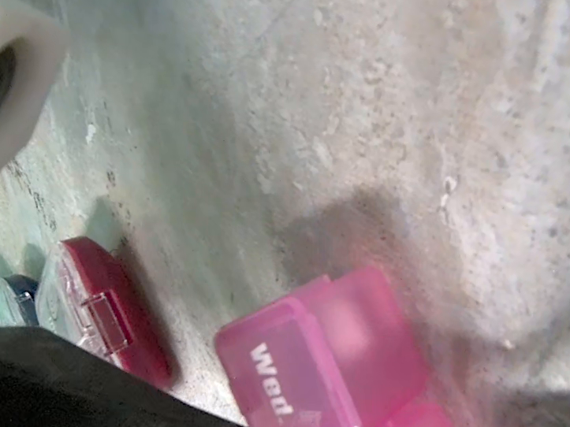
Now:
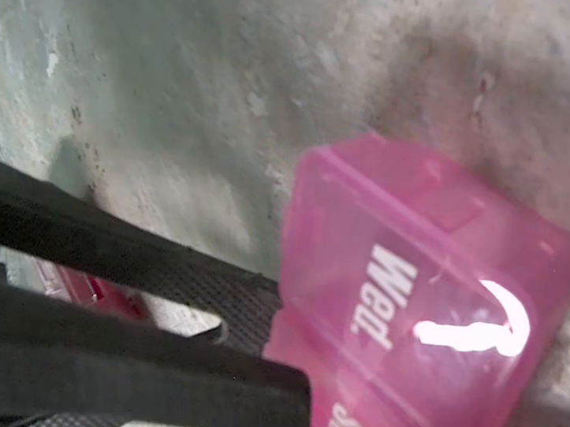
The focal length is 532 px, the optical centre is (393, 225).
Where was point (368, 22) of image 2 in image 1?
[354, 126]
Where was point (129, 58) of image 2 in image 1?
[157, 135]
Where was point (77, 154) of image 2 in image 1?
[111, 212]
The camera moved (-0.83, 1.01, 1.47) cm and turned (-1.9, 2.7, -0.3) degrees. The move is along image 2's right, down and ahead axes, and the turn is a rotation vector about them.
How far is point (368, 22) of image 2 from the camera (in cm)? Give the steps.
Same point in image 1: (354, 126)
Lens distortion: small, but non-square pixels can throw off triangulation
Depth ≈ 8.9 cm
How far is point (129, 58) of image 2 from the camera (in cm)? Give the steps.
Same point in image 1: (157, 135)
Lens distortion: small, but non-square pixels can throw off triangulation
Depth ≈ 13.7 cm
